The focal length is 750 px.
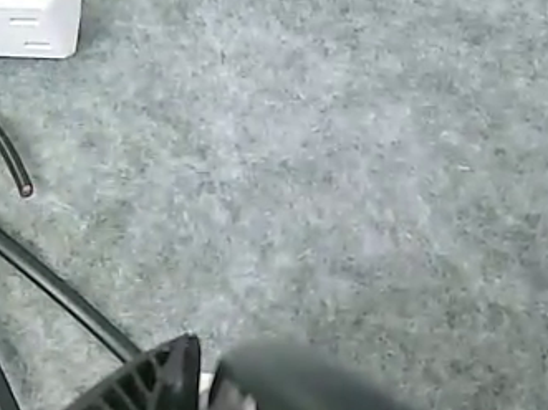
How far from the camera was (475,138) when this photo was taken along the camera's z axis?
0.729ft

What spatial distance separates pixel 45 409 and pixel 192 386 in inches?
3.21

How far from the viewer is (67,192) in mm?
205

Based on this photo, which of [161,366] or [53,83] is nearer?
[161,366]

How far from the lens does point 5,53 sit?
21.6 centimetres

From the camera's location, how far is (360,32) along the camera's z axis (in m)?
0.231

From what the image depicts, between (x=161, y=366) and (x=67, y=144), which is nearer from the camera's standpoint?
(x=161, y=366)

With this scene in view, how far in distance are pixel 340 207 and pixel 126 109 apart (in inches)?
2.64

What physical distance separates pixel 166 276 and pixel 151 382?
0.083 m

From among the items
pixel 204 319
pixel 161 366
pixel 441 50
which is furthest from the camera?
pixel 441 50

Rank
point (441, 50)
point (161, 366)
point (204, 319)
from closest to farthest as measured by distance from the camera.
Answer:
point (161, 366), point (204, 319), point (441, 50)

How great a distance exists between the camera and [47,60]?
21.9 cm

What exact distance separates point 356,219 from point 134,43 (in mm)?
83

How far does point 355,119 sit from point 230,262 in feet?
0.184

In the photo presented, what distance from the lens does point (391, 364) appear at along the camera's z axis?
19.8cm

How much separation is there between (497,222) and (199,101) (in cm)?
9.1

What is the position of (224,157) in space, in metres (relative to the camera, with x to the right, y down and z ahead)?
(-0.014, -0.013, 0.212)

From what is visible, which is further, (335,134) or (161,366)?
(335,134)

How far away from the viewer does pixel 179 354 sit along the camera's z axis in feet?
0.411

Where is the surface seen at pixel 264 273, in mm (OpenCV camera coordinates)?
(-3, 19, 203)

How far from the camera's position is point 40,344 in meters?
0.192

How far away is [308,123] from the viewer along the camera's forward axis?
218 millimetres

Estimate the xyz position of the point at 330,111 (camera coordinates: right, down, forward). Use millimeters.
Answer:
(16, -27, 220)
